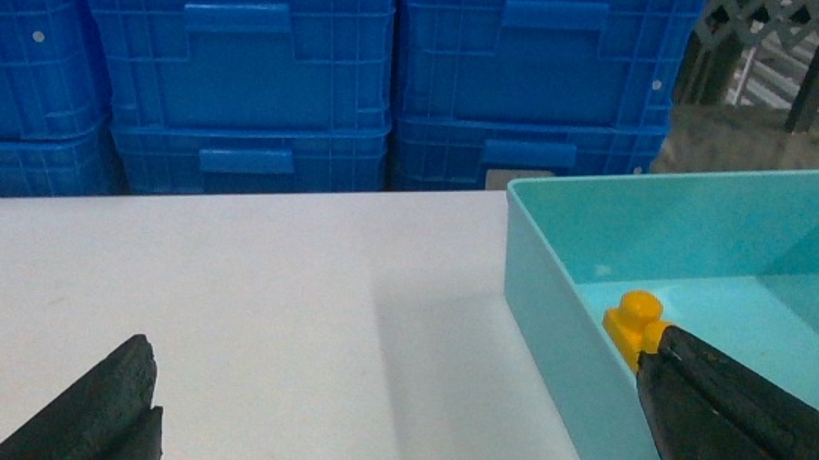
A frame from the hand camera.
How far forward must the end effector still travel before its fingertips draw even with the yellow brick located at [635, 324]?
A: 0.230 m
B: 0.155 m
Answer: A
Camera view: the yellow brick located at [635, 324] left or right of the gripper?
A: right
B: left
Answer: A
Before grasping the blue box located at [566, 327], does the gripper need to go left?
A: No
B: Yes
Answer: A
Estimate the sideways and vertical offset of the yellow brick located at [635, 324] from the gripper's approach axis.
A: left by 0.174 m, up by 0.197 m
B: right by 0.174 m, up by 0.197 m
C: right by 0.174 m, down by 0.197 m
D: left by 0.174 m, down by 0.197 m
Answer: C
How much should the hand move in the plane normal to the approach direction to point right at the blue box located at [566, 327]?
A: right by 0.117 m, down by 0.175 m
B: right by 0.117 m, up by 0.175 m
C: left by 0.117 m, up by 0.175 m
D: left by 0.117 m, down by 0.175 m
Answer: A
